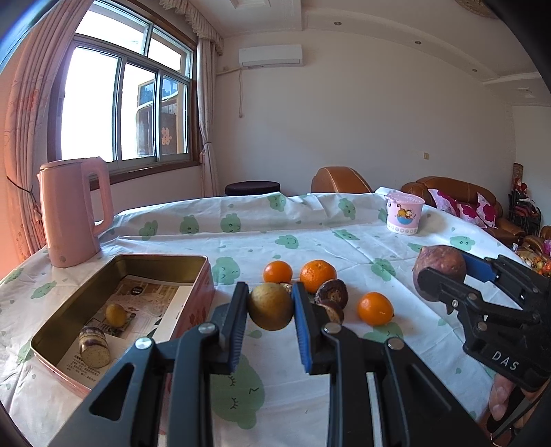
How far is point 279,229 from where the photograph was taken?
0.46 m

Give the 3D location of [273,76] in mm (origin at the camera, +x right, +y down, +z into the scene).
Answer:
(45, -1962, 2058)

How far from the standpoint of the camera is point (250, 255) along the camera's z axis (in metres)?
0.34

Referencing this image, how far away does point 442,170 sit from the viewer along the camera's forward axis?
83.73 inches

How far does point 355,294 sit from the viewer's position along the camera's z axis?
0.789ft

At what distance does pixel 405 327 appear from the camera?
0.18 m

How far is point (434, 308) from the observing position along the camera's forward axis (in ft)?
0.62

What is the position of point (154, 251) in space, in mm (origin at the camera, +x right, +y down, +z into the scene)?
(-209, 29, 342)

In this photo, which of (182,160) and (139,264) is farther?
(182,160)

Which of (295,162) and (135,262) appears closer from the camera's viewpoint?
(135,262)

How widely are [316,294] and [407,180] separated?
2.83 m

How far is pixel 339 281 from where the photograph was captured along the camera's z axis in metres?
0.22

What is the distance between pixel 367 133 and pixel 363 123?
13.2 centimetres

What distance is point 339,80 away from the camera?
1.96 m

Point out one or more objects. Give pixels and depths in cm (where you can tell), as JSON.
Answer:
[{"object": "pink kettle", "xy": [71, 217]}, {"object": "pink cartoon cup", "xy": [403, 217], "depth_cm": 41.2}, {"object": "round yellow-brown fruit", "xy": [270, 311], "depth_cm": 10.1}, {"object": "cloth-covered table", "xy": [241, 227], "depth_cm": 45.1}, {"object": "open pink tin", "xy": [193, 261], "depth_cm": 24.9}, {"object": "small yellow fruit", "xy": [115, 315], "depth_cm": 16.8}]

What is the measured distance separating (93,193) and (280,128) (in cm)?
209.9

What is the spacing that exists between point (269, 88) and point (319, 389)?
109.17 inches

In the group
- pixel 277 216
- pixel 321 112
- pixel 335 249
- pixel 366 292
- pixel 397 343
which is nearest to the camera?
pixel 397 343
